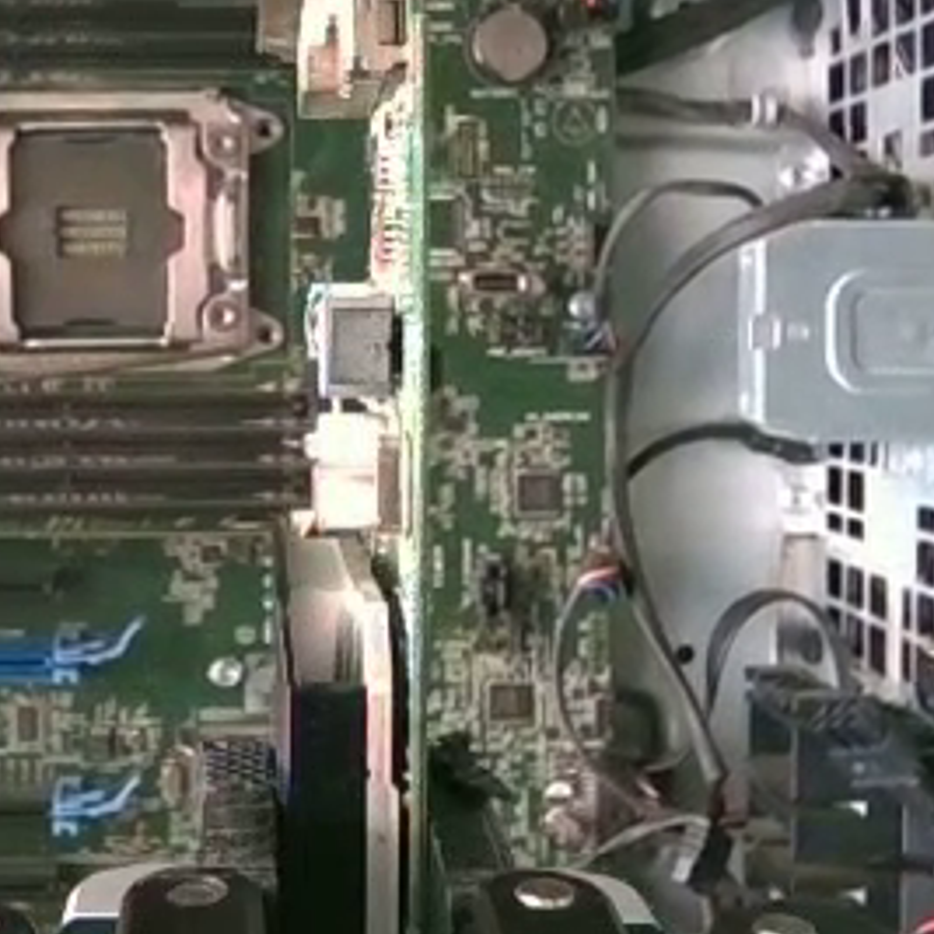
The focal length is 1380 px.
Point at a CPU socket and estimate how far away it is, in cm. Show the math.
Position in the image: (89, 218)
Opposite edges: (90, 92), (90, 369)
Apparent size = 369 − 92 = 277 px
Physical size ≈ 7.5 cm
Distance = focal length × physical size / apparent size = 1380 × 7.5 / 277 = 37.4 cm
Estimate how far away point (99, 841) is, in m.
0.38
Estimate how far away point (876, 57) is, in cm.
35.9
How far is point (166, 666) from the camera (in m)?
0.38
